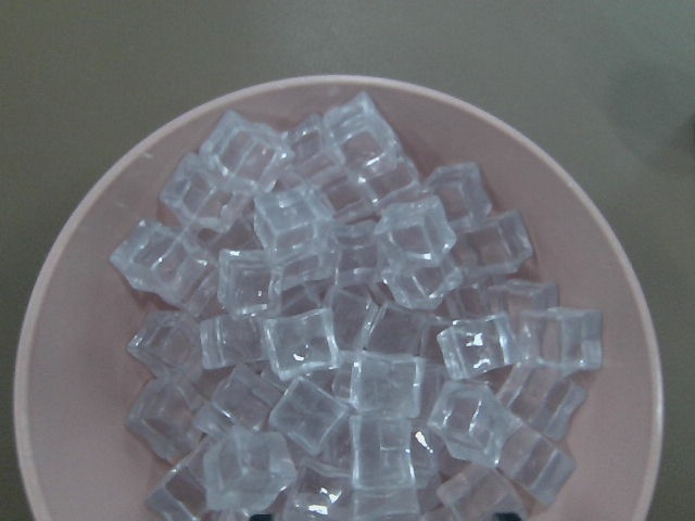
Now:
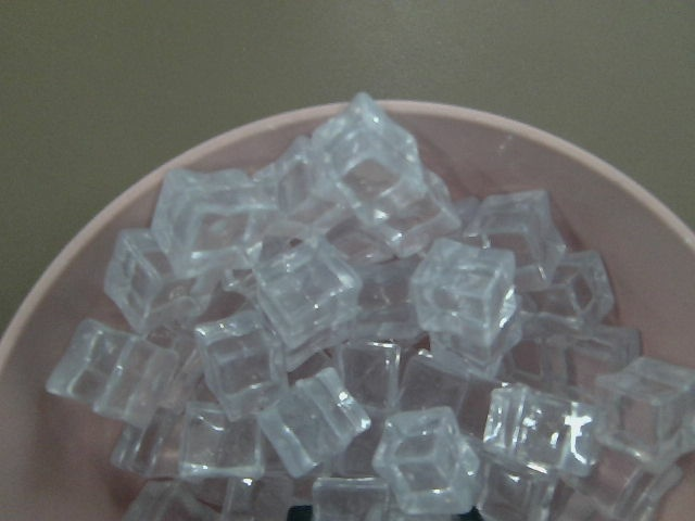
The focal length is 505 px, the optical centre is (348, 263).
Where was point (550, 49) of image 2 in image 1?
[473, 68]
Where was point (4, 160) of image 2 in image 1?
[3, 151]
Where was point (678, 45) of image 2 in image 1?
[570, 67]
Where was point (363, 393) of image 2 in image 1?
[345, 323]
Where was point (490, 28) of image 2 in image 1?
[426, 50]
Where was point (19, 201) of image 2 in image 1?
[17, 187]
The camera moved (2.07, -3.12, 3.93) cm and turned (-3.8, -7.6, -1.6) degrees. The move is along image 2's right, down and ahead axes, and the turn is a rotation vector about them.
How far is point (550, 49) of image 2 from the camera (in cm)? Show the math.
Match in image 1: (473, 68)
Lens distortion: small
With the camera's turn undone = (473, 68) rotated by (3.8, 7.6, 1.6) degrees = (558, 23)
Parallax in y = 23 - 49 = -26 px
Pixels from centre = 23 - 263 = -240 px
Depth = (focal length * move down - pixels from centre * move ahead) / parallax = (505 * (-3.12) - (-240) * 3.93) / (-26) = (-1575.6 - (-943.2)) / (-26) = -632.4 / (-26) = 24.3 cm
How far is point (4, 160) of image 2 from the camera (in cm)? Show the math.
Match in image 1: (3, 151)
Lens distortion: small
With the camera's turn undone = (3, 151) rotated by (3.8, 7.6, 1.6) degrees = (92, 117)
Parallax in x = 92 - 4 = 88 px
Pixels from centre = 92 - 348 = -256 px
Depth = (focal length * move right - pixels from centre * move ahead) / parallax = (505 * 2.07 - (-256) * 3.93) / 88 = (1045.35 - (-1006.08)) / 88 = 2051.43 / 88 = 23.3 cm
